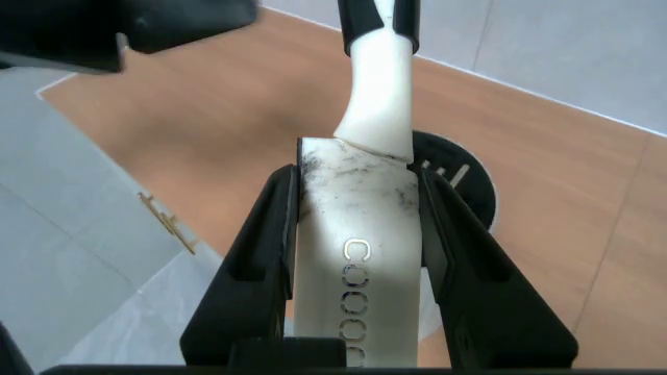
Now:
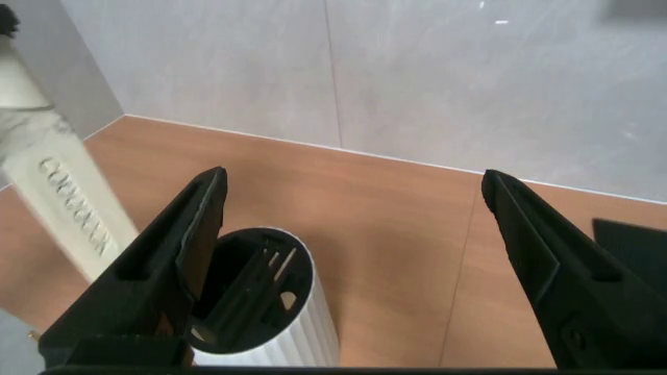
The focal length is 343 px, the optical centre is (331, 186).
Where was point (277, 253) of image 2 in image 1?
[442, 169]
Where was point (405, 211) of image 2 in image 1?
[547, 158]
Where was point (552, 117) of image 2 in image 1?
out of view
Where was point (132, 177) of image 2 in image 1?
[238, 63]
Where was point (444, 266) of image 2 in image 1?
[590, 228]
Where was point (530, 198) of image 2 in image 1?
on the gripper
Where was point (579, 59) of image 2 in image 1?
out of view
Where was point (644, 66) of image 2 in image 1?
out of view
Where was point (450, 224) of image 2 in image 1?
[603, 184]
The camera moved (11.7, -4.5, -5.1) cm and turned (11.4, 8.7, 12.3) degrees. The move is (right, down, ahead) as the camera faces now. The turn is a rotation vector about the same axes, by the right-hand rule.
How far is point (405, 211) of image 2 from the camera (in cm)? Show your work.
Same point in image 1: (547, 158)
Lens distortion: small
Corrected for the turn = (547, 158) rotated by (-11.4, -8.7, -12.3) degrees = (476, 189)
Disparity in x = 476 - 405 = 71 px
Pixels from centre = 476 - 331 = 145 px
Depth = (focal length * move right - pixels from centre * move ahead) / disparity = (343 * 11.7 - 145 * (-5.1)) / 71 = (4013.1 - (-739.5)) / 71 = 4752.6 / 71 = 66.9 cm
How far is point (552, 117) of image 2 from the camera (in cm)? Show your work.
Same point in image 1: out of view, so can't triangulate
Depth by eye ≈ 56.5 cm
